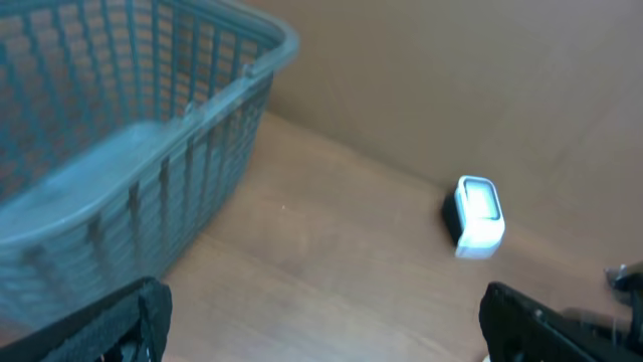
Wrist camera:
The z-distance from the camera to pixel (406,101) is 26.8 inches.
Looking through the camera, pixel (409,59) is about 24.8 inches away.
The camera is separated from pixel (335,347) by 17.1 inches.
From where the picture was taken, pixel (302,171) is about 26.2 inches away.
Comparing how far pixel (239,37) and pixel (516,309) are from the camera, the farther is pixel (239,37).
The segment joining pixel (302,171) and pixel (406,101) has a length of 10.3 inches.
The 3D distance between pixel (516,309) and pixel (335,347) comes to 15.9 inches.
